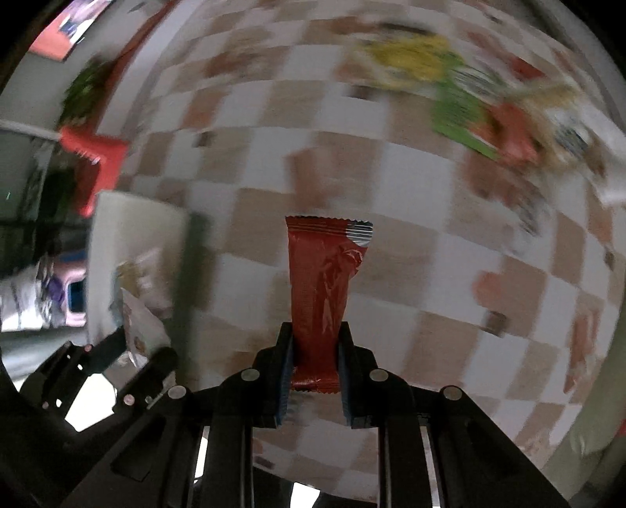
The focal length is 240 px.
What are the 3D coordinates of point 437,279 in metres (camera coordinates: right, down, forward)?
(0.098, 0.010, 0.176)

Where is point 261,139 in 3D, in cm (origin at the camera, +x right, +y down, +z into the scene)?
(-5.2, -12.4, 20.7)

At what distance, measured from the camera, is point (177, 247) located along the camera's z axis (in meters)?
0.228

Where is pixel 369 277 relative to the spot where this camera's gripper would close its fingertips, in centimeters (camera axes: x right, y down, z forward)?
(4.2, -2.8, 6.0)

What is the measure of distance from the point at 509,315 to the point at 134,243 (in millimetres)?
417

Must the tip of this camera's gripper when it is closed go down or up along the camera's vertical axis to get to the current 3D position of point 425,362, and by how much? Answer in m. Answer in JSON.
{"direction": "down", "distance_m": 0.045}

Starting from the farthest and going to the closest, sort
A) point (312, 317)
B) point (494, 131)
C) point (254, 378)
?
point (494, 131) → point (312, 317) → point (254, 378)

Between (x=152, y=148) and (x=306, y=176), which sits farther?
(x=152, y=148)

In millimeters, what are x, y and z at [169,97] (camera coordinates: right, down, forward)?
(-212, -248, 238)

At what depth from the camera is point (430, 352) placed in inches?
7.04

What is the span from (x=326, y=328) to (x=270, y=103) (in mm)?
224

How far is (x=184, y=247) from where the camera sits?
22.6 centimetres

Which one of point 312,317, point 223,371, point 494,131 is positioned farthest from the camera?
point 223,371

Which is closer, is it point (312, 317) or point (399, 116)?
point (312, 317)

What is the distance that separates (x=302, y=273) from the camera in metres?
0.110

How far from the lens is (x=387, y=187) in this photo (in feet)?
0.601

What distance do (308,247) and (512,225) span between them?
18.3 cm

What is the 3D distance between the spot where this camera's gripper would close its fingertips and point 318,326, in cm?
2.2

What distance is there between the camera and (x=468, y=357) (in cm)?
17.0

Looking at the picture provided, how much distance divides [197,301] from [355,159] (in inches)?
8.12

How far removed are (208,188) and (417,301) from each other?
0.225 m

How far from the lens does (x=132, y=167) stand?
9.94 inches

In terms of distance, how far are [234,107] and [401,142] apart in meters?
0.181

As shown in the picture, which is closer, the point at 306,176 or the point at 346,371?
the point at 346,371

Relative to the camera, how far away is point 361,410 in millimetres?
65

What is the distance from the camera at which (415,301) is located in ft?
0.594

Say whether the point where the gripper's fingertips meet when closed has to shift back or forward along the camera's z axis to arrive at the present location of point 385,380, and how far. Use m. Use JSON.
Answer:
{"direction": "back", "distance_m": 0.054}
